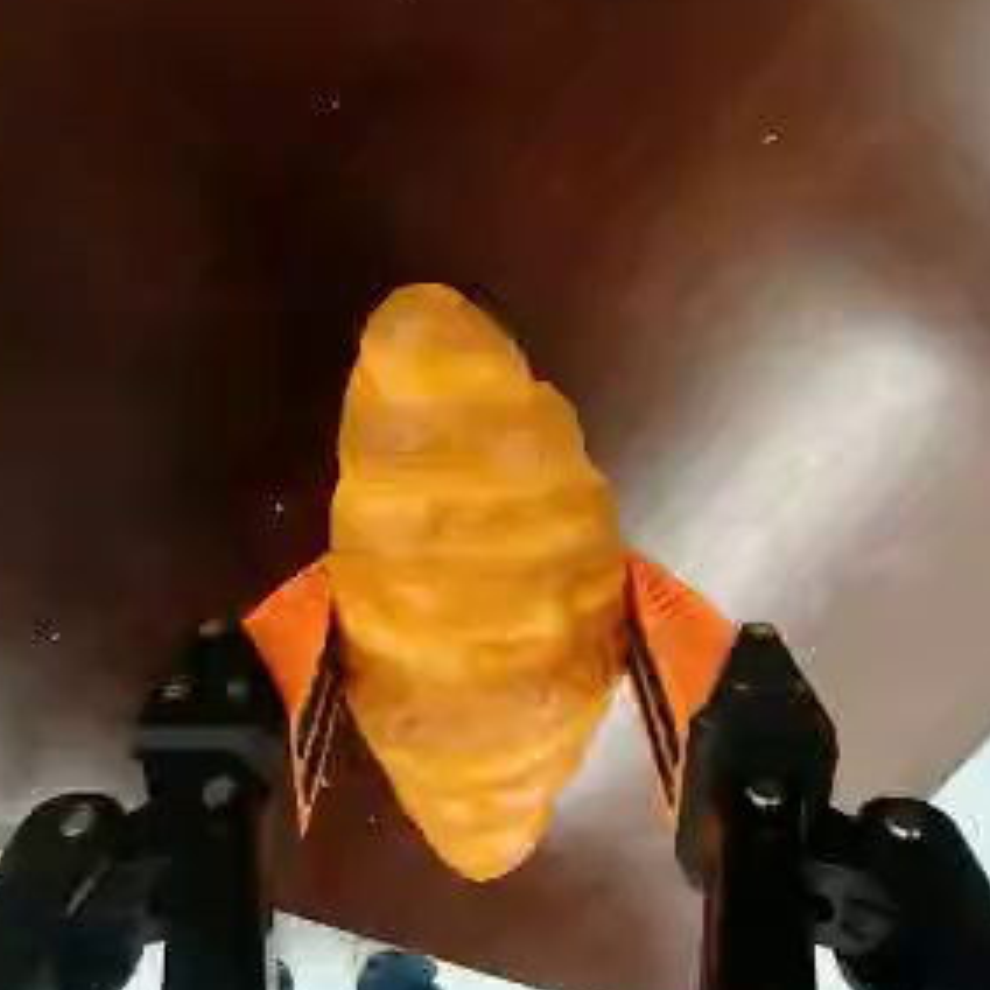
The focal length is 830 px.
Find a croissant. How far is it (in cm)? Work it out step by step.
Location: (470, 543)
Edges: (330, 582), (620, 582)
Size in the image = 620 - 330 = 290 px
True size ≈ 5.8 cm
Distance from the camera = focal length * true size / size in the image = 830 * 5.8 / 290 = 16.6 cm
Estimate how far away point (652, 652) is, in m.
0.16
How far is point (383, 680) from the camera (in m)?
0.16
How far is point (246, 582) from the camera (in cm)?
19.1
